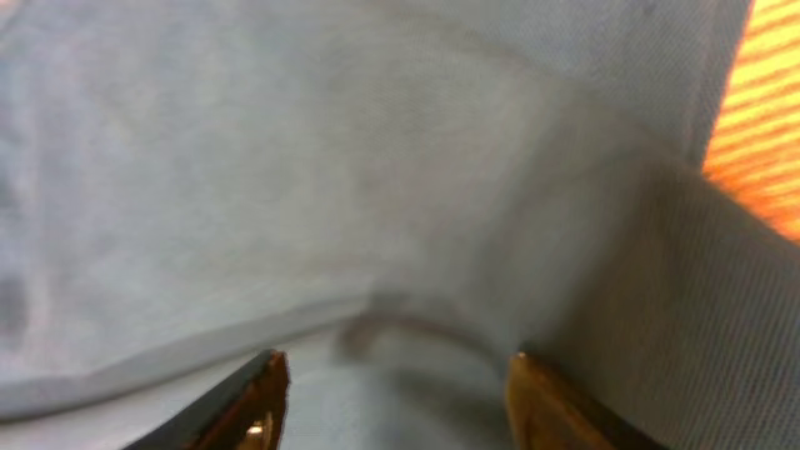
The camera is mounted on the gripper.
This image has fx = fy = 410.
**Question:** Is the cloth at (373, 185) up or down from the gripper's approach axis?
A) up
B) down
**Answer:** A)

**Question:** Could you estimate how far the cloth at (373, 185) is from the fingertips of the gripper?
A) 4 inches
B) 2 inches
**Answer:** B)

